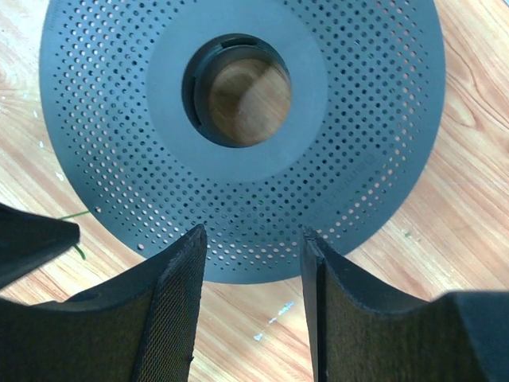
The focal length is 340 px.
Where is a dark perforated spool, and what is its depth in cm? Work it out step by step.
Pixel: (326, 178)
Edge pixels: (52, 141), (433, 141)
Apparent size = 433 - 52 = 381 px
Physical size ≈ 19.2 cm
Depth = focal length · physical size / apparent size = 340 · 19.2 / 381 = 17.1 cm
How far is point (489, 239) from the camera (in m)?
0.24
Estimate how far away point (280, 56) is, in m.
0.17
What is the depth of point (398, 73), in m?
0.16
